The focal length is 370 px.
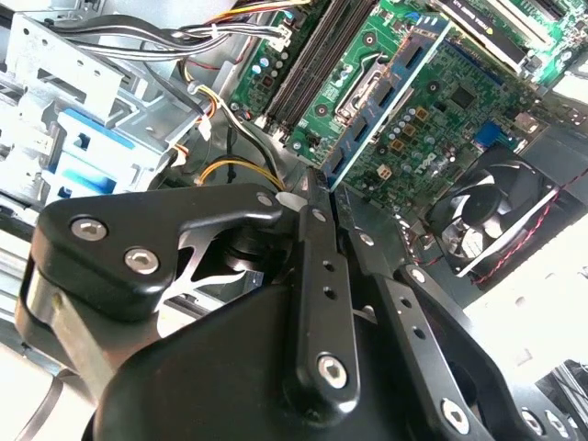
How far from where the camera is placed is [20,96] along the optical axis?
21.4cm

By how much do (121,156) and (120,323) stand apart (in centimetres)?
17.3

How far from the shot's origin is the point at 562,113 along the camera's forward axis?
0.293 metres

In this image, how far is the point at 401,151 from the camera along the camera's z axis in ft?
1.213

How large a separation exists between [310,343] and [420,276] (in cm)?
6.4

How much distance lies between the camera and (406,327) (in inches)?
3.31

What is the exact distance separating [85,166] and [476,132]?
0.341 meters

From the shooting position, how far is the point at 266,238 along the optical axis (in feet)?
0.379

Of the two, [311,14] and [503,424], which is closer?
[503,424]

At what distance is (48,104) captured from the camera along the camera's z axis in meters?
0.213

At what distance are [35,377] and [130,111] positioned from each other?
329mm

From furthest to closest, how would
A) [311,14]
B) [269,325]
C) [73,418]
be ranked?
[73,418]
[311,14]
[269,325]

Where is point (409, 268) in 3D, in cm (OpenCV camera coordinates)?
(3.9, 1.7, 12.2)

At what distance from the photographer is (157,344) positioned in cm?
6.5

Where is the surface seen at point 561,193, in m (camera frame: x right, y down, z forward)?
(0.177, -0.016, 0.236)

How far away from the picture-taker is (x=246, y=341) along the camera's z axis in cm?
7.3

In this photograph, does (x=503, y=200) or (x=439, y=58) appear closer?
(x=503, y=200)

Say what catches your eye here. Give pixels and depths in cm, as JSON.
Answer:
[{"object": "stick", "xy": [386, 102], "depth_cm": 15.0}]
